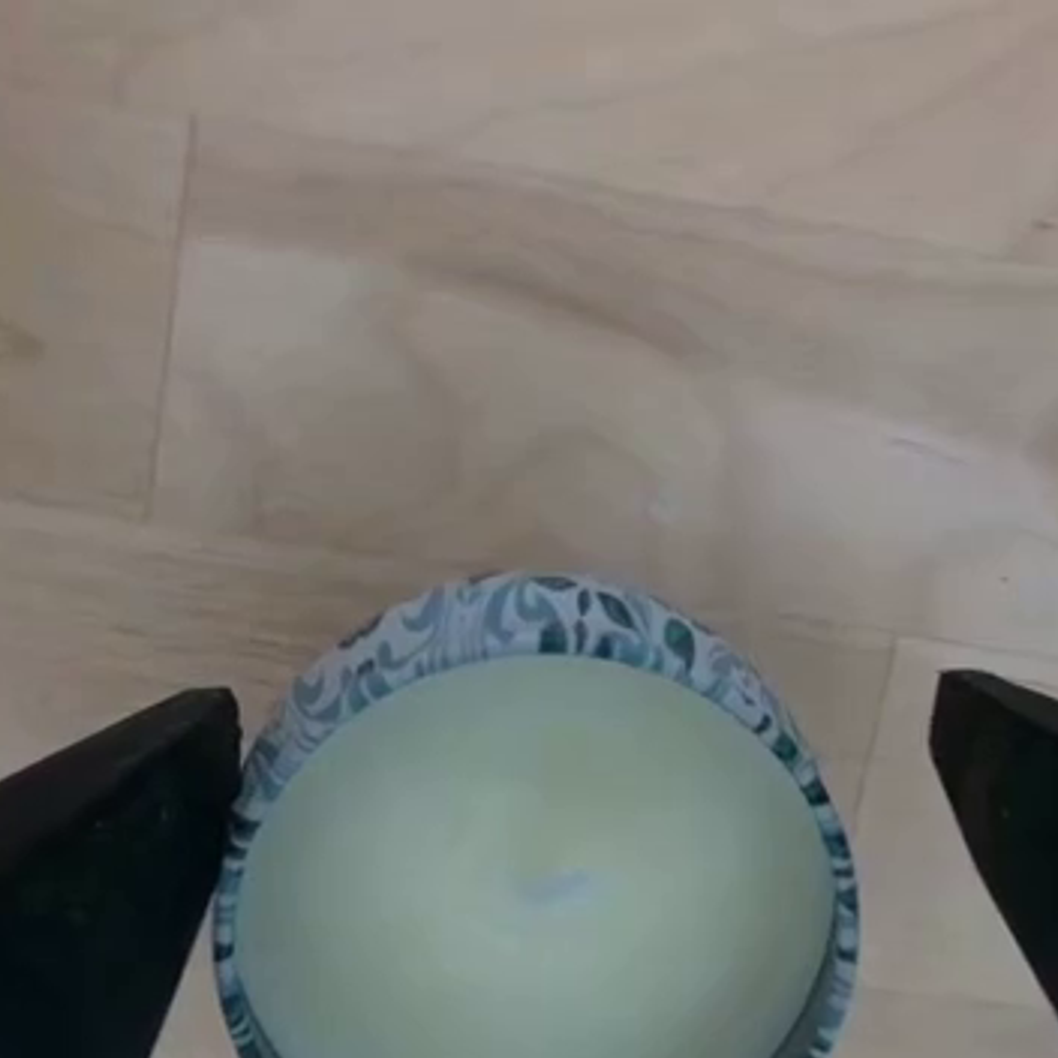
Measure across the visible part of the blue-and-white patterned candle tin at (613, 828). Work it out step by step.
True size: about 6.1 cm
Edge pixels: (232, 828), (843, 828)
Apparent size = 843 - 232 = 611 px
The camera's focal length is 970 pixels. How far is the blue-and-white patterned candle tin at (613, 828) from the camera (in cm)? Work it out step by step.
Distance from the camera = focal length * true size / apparent size = 970 * 6.1 / 611 = 9.7 cm
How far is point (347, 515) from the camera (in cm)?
11.8
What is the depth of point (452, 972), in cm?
10.1
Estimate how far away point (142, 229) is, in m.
0.114
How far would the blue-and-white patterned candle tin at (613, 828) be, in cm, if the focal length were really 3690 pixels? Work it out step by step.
Distance from the camera = focal length * true size / apparent size = 3690 * 6.1 / 611 = 36.8 cm
